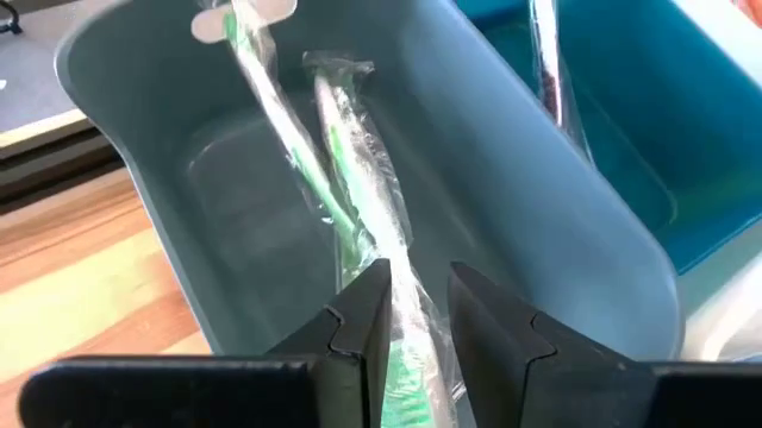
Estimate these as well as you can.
**Question:** How far away from the viewer does the grey bin at pixel (517, 209) sit?
**Answer:** 17.6cm

**Question:** am I lined up on the grey bin at pixel (517, 209) to within 2cm
**Answer:** No

